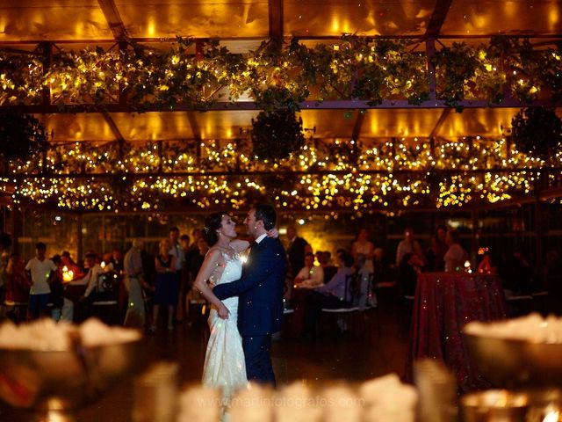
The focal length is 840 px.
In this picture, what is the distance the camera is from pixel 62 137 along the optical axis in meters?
13.6

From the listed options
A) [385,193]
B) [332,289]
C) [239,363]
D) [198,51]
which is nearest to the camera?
[239,363]

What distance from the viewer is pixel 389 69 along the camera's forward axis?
27.3ft

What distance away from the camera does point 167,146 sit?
15.0 meters

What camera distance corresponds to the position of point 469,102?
28.5ft

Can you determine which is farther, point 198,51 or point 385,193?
point 385,193

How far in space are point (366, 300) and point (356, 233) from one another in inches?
474

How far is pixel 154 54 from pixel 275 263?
391cm

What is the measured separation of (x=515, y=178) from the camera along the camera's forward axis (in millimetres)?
18453

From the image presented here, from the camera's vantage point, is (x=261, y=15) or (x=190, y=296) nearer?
(x=261, y=15)

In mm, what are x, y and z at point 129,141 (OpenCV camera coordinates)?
(-2694, -1226, 14938)

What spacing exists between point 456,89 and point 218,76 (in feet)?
7.86

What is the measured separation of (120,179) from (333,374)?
7782 millimetres

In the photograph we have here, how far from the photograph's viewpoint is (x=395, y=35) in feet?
30.0

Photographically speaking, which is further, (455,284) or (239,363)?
(455,284)

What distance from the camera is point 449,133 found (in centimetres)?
1454

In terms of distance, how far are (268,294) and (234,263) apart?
1.91 feet

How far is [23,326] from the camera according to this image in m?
1.97

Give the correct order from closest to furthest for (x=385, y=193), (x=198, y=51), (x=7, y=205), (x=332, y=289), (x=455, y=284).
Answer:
(x=455, y=284) < (x=198, y=51) < (x=332, y=289) < (x=7, y=205) < (x=385, y=193)

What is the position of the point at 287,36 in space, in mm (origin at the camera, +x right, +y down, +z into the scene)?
(72, -1917, 9234)

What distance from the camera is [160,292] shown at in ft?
44.2

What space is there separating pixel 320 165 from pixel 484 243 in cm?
983

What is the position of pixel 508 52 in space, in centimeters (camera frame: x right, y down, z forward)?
(234, -163, 862)
